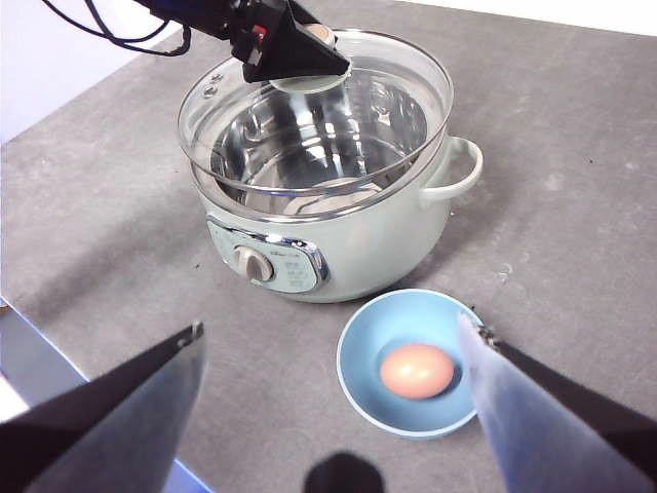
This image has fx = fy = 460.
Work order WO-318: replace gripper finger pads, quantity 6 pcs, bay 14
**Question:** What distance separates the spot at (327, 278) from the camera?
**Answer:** 39.8 centimetres

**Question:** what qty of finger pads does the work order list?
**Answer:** 6 pcs

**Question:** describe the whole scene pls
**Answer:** A pale electric cooker with a steel inner pot sits on a grey surface, and a black robot gripper at the top is holding its glass lid over it. In front of the cooker is a light blue bowl with a brownish-pink egg in it. The blurry fingers of the gripper carrying the camera show at the lower left and right.

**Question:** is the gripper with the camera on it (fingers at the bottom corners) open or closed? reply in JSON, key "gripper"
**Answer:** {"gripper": "open"}

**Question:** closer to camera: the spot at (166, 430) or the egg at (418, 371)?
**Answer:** the spot at (166, 430)

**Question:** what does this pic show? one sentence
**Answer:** A wrist-camera view of a grey surface with a blue bowl holding an egg, and a pale electric pot whose glass lid is held by another black gripper.

